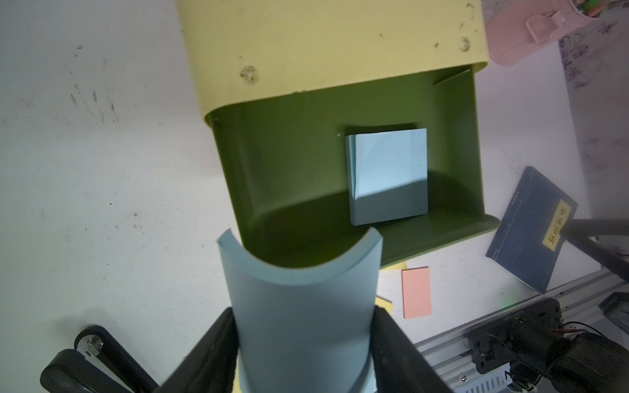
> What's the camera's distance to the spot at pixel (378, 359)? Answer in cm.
It's 8.7 cm away.
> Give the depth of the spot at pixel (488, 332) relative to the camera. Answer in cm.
Roughly 39.7 cm from the viewpoint.
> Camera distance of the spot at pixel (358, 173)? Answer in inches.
The camera is 7.7 in from the spot at pixel (358, 173).
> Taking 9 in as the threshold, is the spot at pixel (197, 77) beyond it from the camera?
nope
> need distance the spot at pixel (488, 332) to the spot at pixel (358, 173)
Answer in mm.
About 425 mm, straight-line.
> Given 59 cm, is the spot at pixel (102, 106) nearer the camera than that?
yep
